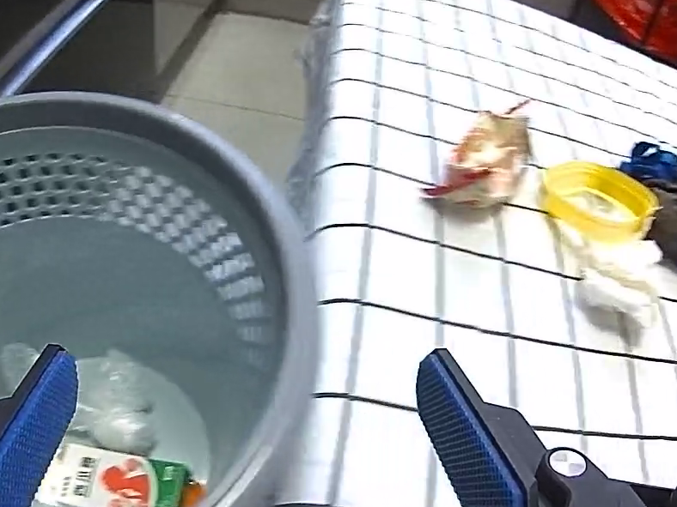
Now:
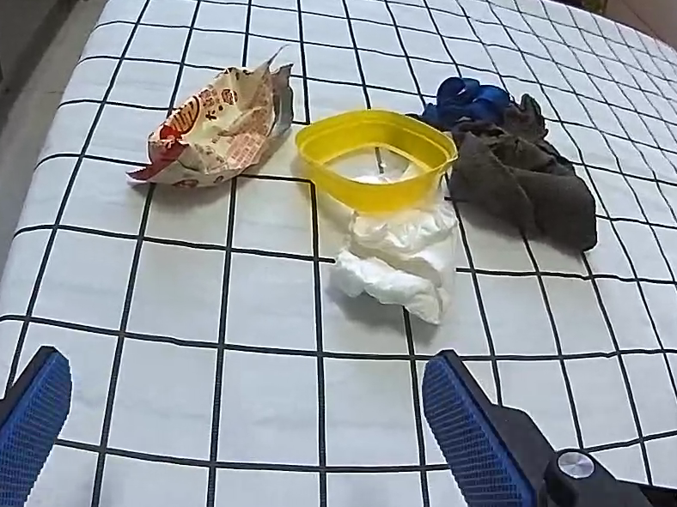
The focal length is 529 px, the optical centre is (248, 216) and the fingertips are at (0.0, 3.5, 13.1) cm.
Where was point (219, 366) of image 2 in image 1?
[513, 351]
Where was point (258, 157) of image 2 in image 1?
[510, 189]
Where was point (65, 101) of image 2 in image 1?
[337, 115]
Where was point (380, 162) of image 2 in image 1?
[592, 204]
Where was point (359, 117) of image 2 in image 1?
[578, 165]
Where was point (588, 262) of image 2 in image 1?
out of view
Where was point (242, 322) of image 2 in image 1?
[523, 319]
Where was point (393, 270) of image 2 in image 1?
[625, 288]
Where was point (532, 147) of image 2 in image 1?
out of view
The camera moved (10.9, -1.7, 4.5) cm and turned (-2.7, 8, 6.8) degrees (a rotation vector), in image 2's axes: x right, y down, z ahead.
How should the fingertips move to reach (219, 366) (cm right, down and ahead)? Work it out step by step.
In image 1: (513, 351)
Lens distortion: too large to triangulate
Depth by eye ≈ 19.5 cm
Right of the camera ≈ -1.1 cm
Down from the camera ≈ 5.7 cm
From the fingertips = (right, down, depth) - fingertips = (-1.1, 5.7, 19.5) - (0.0, 3.5, 13.1) = (-1.1, 2.2, 6.4) cm
Is that point where the fingertips would close? no
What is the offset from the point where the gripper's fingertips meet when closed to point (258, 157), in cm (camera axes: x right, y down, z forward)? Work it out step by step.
In image 1: (510, 189)
Lens distortion: too large to triangulate
Depth by eye ≈ 26.2 cm
Right of the camera = (x - centre x) * depth / focal length = (258 - 248) * 26.2 / 529 = 0.5 cm
Down from the camera = (y - centre y) * depth / focal length = (157 - 216) * 26.2 / 529 = -2.9 cm
From the fingertips = (right, down, depth) - fingertips = (0.5, -2.9, 26.2) - (0.0, 3.5, 13.1) = (0.5, -6.4, 13.1) cm
Is that point where the fingertips would close? no
